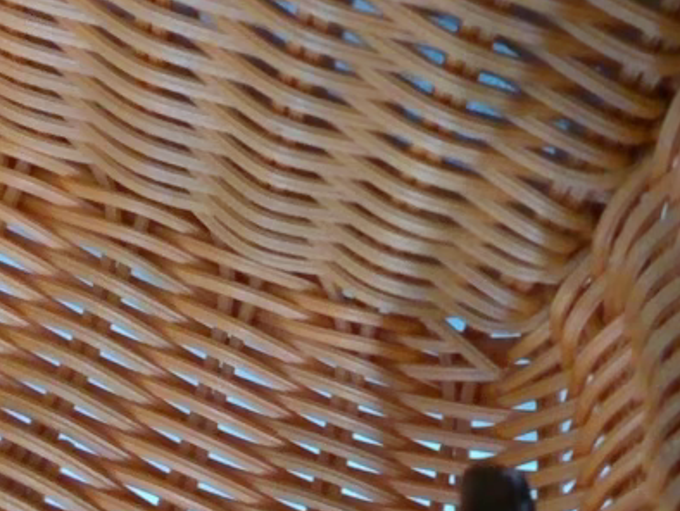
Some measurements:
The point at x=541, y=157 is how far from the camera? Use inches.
7.0
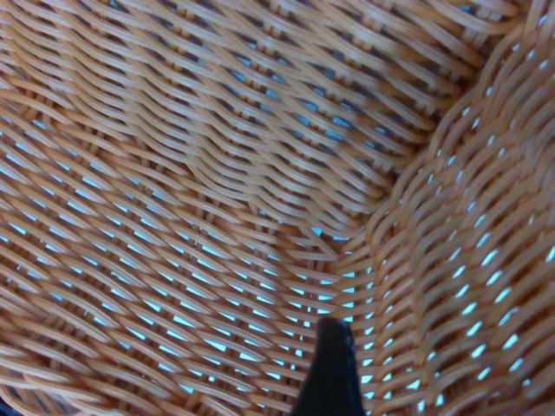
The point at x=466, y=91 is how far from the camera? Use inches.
6.2
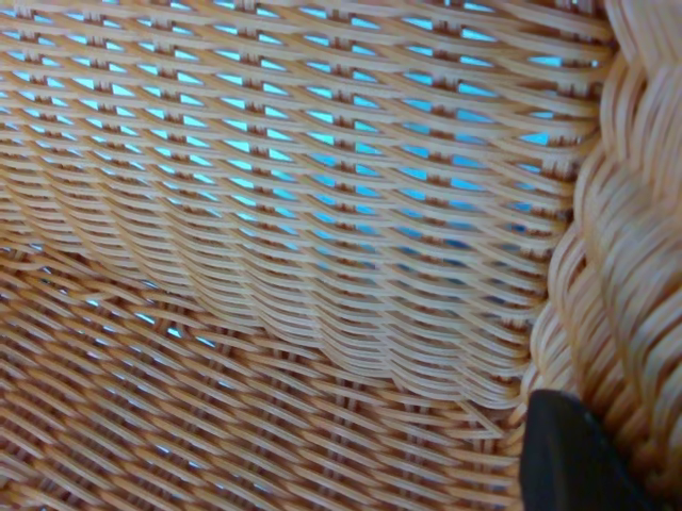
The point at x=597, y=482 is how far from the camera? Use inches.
3.6
